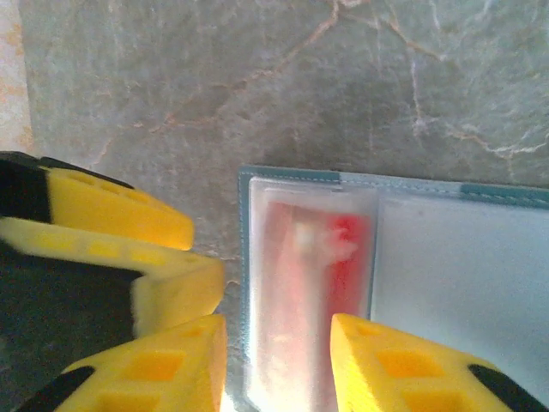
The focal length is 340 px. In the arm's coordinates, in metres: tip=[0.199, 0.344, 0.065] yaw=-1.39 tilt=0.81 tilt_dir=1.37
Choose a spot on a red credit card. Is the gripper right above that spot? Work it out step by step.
Red credit card: at (317, 251)
Spot straight below the gripper: (356, 286)
Error right in the picture: about -0.012 m
Error up in the picture: about 0.013 m
Picture right, in the arm's axes = (cos(yaw), sin(yaw)) = (cos(-1.39), sin(-1.39)) = (0.180, -0.984)
Picture up, in the arm's axes = (-sin(yaw), cos(yaw)) = (0.984, 0.180)
Move = error right * picture right + error up * picture up = -0.012 * (0.180, -0.984) + 0.013 * (0.984, 0.180) = (0.011, 0.014) m
New position = tip + move = (0.199, 0.344) + (0.011, 0.014) = (0.210, 0.358) m
Distance to move = sqrt(0.011^2 + 0.014^2) = 0.018 m
Lined up (within 0.02 m)? 0.018 < 0.02, so yes
